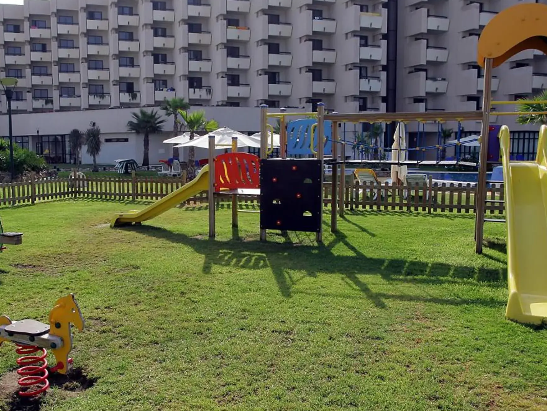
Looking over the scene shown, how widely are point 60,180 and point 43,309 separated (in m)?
15.1

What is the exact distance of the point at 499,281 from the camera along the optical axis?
828 cm

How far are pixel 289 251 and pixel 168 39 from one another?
49.4 m

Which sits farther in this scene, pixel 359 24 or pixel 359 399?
pixel 359 24

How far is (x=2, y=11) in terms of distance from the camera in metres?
58.2

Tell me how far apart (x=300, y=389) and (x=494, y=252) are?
7131mm

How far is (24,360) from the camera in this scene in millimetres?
4471

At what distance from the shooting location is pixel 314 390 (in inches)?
180

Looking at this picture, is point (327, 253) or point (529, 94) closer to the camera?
point (327, 253)

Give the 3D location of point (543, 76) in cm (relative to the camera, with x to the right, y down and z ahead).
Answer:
(2544, -1226, 5243)

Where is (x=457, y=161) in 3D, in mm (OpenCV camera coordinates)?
(3645, -877, 10873)

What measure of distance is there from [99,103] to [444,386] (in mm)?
58404

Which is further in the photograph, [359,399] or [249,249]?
[249,249]

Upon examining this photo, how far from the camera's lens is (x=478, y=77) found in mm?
52209

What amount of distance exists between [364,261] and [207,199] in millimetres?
9988

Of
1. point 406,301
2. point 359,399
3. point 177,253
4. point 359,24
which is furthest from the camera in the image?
point 359,24

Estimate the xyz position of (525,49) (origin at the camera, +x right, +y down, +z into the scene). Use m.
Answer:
(4.92, -3.08, 10.83)

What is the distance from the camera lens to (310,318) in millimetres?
6410

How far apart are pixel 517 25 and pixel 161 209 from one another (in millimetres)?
8661

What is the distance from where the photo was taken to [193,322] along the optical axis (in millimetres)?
6191

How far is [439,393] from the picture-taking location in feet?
15.0

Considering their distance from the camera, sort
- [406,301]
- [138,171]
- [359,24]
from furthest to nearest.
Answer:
[359,24] > [138,171] > [406,301]

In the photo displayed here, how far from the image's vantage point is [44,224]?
13.6 metres
